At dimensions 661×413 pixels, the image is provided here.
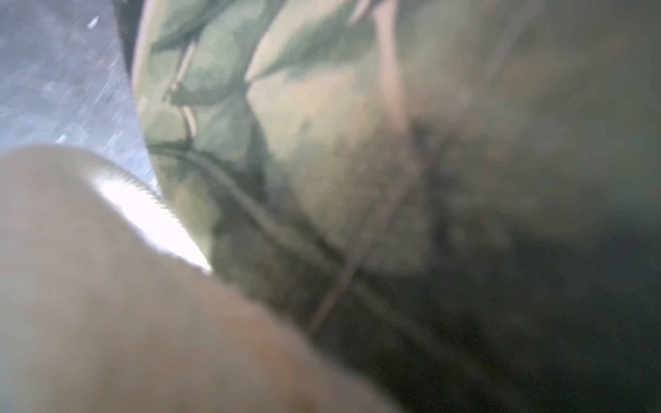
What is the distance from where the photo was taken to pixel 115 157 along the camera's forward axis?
0.19 m

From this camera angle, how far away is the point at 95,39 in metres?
0.15

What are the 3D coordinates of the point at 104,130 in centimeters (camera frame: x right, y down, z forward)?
(-17.4, -4.9, 17.8)

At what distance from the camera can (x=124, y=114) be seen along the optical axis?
18.1 centimetres

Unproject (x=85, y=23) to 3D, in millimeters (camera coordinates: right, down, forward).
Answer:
(-158, -106, 149)

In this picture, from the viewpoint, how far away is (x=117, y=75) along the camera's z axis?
0.17m

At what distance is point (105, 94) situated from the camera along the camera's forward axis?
0.17 metres

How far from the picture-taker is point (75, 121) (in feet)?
0.54

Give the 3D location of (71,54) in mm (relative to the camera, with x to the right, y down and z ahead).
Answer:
(-169, -88, 150)

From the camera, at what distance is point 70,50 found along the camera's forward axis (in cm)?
15.0

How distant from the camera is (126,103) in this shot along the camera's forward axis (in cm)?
17.9

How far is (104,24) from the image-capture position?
154mm
